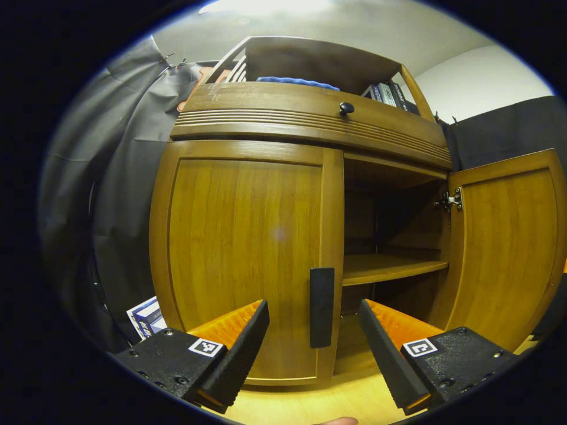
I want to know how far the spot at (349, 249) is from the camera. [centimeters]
55.9 cm
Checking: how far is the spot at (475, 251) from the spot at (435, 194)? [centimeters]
17.6 cm
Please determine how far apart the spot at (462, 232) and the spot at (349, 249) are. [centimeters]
36.0 cm
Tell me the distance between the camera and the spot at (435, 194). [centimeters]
31.8 cm
